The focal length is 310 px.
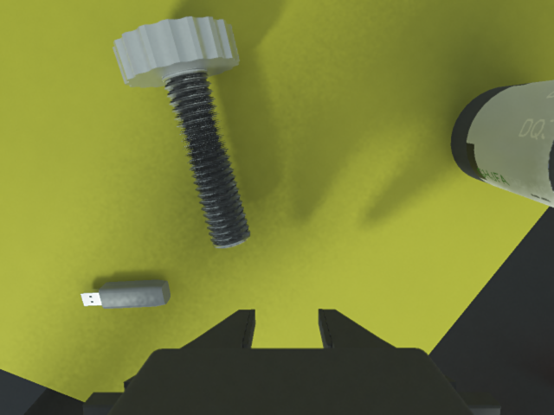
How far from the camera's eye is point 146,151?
0.166 metres

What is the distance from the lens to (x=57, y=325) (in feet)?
0.663

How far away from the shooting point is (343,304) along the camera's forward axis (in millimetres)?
189

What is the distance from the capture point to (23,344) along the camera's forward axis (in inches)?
8.18

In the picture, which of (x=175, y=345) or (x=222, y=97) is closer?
(x=222, y=97)

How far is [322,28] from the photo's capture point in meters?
0.146

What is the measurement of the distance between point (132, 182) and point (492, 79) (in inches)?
7.51

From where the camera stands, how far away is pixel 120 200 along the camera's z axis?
0.574 feet

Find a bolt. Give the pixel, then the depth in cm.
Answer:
(185, 77), 12.4 cm

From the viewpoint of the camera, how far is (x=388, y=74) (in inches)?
5.93

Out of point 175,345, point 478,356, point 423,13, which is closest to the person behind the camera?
point 423,13

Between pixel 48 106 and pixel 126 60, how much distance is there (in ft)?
0.256

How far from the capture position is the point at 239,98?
0.156 meters

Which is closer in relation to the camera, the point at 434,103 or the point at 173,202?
the point at 434,103

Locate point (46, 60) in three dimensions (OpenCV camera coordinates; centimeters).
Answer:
(-11.5, -7.3, 15.5)

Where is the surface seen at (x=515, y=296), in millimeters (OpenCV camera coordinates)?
(824, 310, 1076)

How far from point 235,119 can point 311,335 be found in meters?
0.138

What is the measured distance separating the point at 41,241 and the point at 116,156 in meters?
0.074

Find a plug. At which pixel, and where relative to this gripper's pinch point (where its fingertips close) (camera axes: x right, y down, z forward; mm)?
(128, 294), offset (-91, 0, 36)
